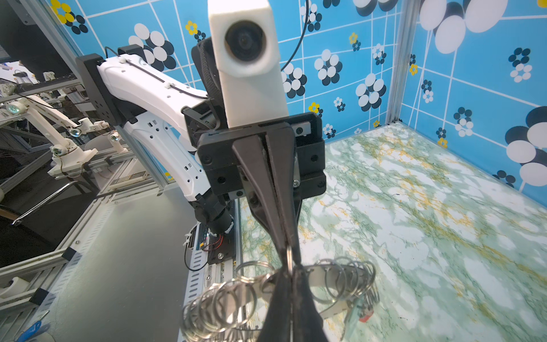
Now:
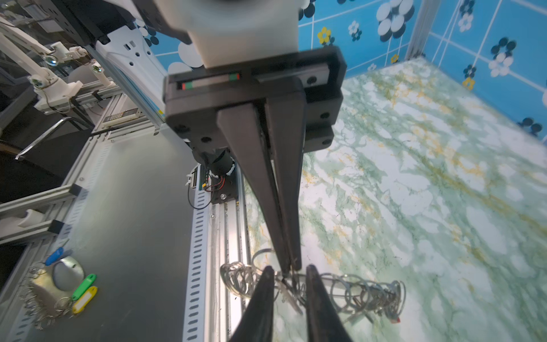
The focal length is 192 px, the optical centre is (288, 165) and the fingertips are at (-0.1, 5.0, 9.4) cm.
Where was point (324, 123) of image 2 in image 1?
[315, 169]
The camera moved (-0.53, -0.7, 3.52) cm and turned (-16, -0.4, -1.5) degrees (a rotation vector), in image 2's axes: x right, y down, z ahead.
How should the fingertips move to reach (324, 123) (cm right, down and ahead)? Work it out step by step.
Match in image 1: (315, 169)
Lens distortion: small, but non-square pixels can throw off triangulation
Estimated depth ≈ 13.9 cm
Right of the camera ≈ 2.5 cm
Down from the camera ≈ -2.8 cm
Offset = (right, down, depth) - fingertips = (2.5, -2.8, 13.9) - (-0.1, 5.0, 9.4) = (2.6, -7.8, 4.5) cm
Would closing now pinch that exact spot? no
